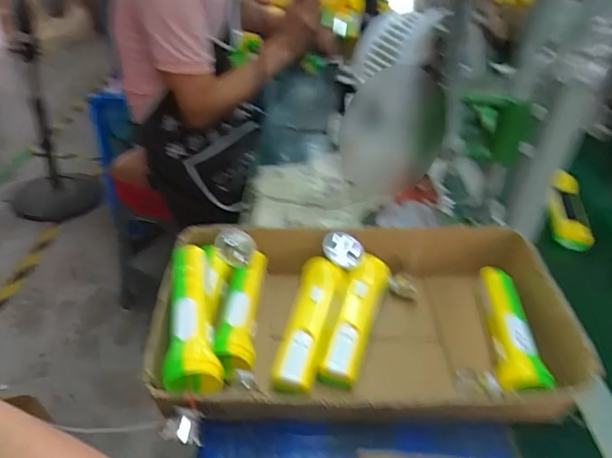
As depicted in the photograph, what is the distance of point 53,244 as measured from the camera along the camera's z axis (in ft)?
5.898

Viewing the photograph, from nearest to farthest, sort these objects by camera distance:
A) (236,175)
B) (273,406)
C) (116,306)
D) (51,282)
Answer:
(273,406), (236,175), (116,306), (51,282)

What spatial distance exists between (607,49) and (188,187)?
90.5 cm

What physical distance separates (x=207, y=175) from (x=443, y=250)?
69.4 cm

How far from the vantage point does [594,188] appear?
4.238 ft

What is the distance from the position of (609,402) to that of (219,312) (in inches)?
20.54

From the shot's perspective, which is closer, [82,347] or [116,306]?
[82,347]

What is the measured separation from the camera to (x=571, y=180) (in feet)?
2.730

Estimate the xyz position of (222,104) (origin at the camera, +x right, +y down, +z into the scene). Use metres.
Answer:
(-0.205, -0.304, 1.149)

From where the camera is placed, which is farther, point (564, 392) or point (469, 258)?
point (469, 258)

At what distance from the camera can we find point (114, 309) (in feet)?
5.131

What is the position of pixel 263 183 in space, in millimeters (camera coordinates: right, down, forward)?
(-79, -85, 878)

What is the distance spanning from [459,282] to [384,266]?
10.9cm

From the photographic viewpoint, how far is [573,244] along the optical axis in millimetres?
767

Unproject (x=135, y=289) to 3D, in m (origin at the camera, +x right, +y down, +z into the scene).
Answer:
(-0.555, 0.199, 1.536)

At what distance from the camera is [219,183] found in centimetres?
117.1

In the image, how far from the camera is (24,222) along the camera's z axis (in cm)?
200.2

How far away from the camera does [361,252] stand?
592 mm

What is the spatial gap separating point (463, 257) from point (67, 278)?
1.544 m

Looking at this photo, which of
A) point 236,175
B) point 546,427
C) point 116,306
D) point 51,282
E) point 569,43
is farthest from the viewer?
point 51,282

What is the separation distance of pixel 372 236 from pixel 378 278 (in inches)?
2.14

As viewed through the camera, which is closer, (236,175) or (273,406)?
(273,406)

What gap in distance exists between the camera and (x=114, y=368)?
1373mm
